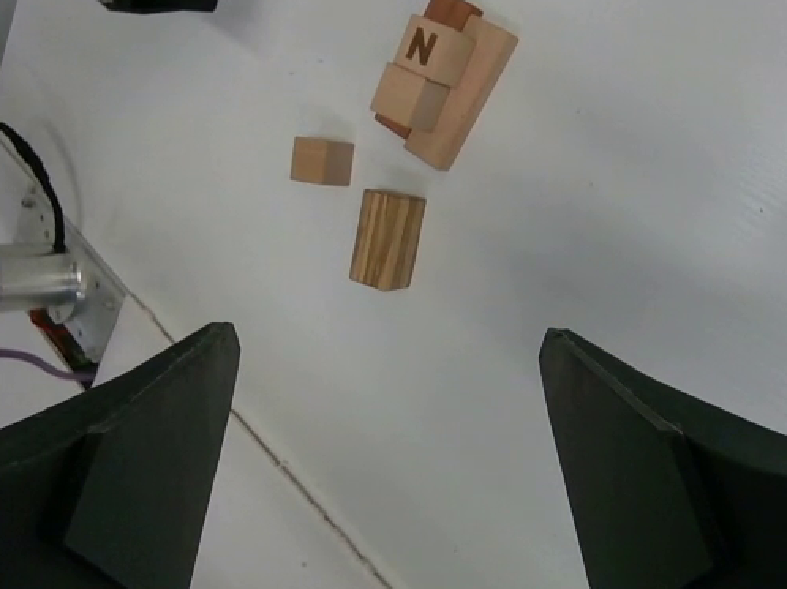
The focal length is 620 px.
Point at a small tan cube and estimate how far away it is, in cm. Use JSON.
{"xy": [323, 161], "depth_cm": 40.9}
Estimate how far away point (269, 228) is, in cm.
47.9
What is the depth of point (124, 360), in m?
0.59
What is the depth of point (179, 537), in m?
0.11
